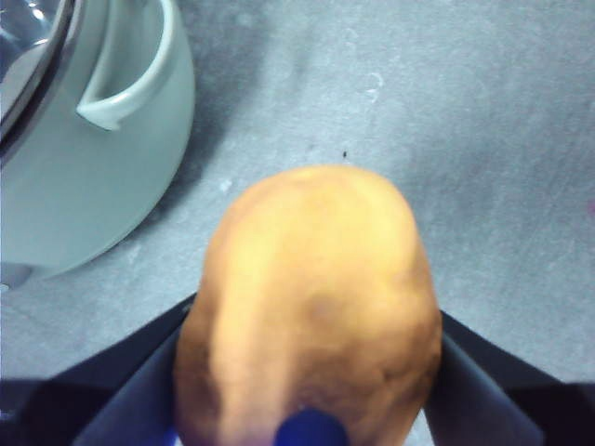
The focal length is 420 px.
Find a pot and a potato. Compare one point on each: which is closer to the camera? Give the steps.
Pot: at (94, 177), depth ≈ 21.7 cm
Potato: at (311, 308), depth ≈ 7.8 cm
Depths: 7.8 < 21.7
Answer: potato
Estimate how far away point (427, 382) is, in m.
0.09
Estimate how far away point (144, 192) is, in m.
0.26
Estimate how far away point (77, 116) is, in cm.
18.8
